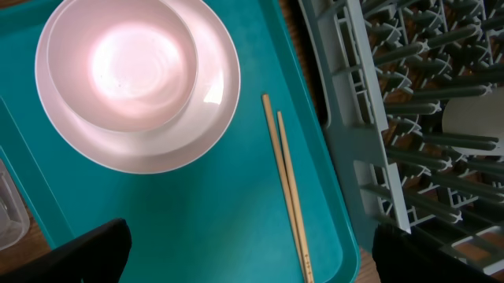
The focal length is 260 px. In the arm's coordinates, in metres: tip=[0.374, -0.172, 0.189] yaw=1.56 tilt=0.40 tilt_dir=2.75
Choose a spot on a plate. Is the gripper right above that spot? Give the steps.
Plate: at (153, 152)
Where the gripper would land: (224, 157)
Offset right in the picture ≈ -0.074 m
Offset up in the picture ≈ 0.007 m
Picture right, in the arm's axes = (cos(yaw), sin(yaw)) = (cos(1.56), sin(1.56)) = (0.011, 1.000)
Picture up, in the arm's axes = (-sin(yaw), cos(yaw)) = (-1.000, 0.011)
Move = offset right * picture right + offset up * picture up = -0.074 * (0.011, 1.000) + 0.007 * (-1.000, 0.011) = (-0.008, -0.074) m
Goal = tip + move = (0.374, -0.172) + (-0.008, -0.074) = (0.366, -0.246) m
Length of the move = sqrt((-0.008)^2 + (-0.074)^2) = 0.074 m
Lined up (within 0.02 m)? 0.074 >= 0.02, so no
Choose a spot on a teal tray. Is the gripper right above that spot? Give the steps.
Teal tray: at (203, 211)
Where the gripper would land: (224, 157)
Offset right in the picture ≈ -0.023 m
Offset up in the picture ≈ -0.061 m
Picture right, in the arm's axes = (cos(yaw), sin(yaw)) = (cos(1.56), sin(1.56)) = (0.011, 1.000)
Picture up, in the arm's axes = (-sin(yaw), cos(yaw)) = (-1.000, 0.011)
Move = offset right * picture right + offset up * picture up = -0.023 * (0.011, 1.000) + (-0.061) * (-1.000, 0.011) = (0.061, -0.024) m
Goal = tip + move = (0.374, -0.172) + (0.061, -0.024) = (0.435, -0.196) m
Length of the move = sqrt(0.061^2 + (-0.024)^2) = 0.066 m
Lined up (within 0.02 m)? 0.066 >= 0.02, so no
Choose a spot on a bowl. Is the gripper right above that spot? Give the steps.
Bowl: at (123, 56)
Where the gripper would land: (224, 157)
Offset right in the picture ≈ -0.100 m
Offset up in the picture ≈ 0.103 m
Picture right, in the arm's axes = (cos(yaw), sin(yaw)) = (cos(1.56), sin(1.56)) = (0.011, 1.000)
Picture up, in the arm's axes = (-sin(yaw), cos(yaw)) = (-1.000, 0.011)
Move = offset right * picture right + offset up * picture up = -0.100 * (0.011, 1.000) + 0.103 * (-1.000, 0.011) = (-0.104, -0.099) m
Goal = tip + move = (0.374, -0.172) + (-0.104, -0.099) = (0.270, -0.271) m
Length of the move = sqrt((-0.104)^2 + (-0.099)^2) = 0.144 m
Lined up (within 0.02 m)? 0.144 >= 0.02, so no
